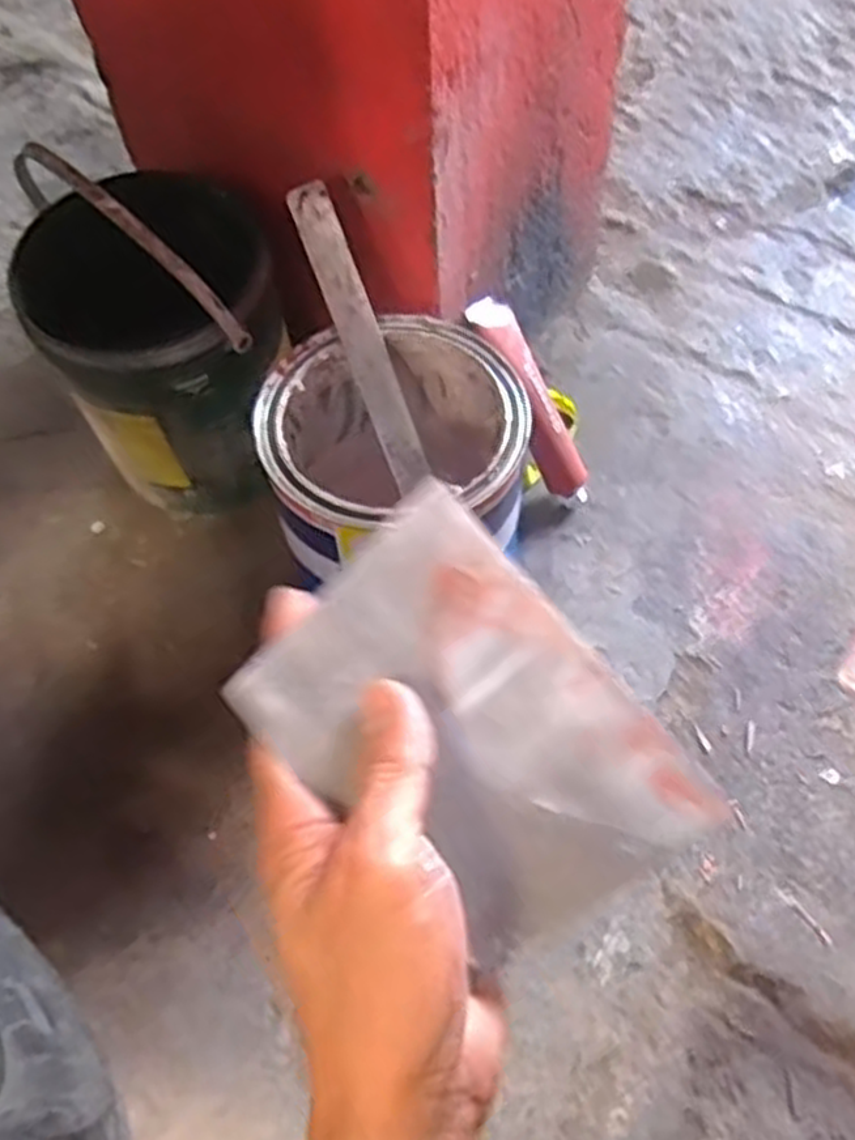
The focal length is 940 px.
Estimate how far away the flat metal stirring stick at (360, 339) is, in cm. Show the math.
Edge pixels: (302, 185), (416, 487)
Actual span ≈ 20.9 cm
Apparent span = √((416 - 302)² + (487 - 185)²) = 323 px
Depth = focal length × actual span / apparent span = 940 × 20.9 / 323 = 60.8 cm
